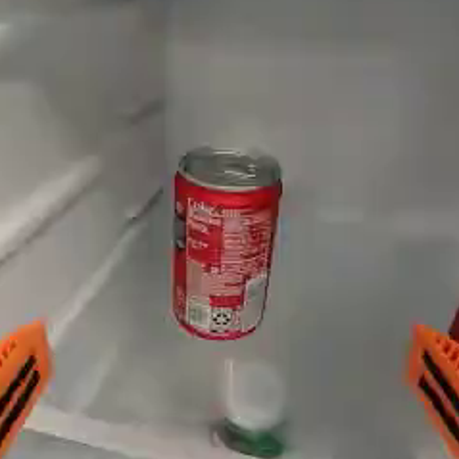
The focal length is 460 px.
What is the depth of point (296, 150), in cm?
40.9
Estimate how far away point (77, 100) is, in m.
0.268
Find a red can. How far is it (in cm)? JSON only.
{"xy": [227, 246], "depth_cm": 23.8}
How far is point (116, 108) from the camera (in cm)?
31.6
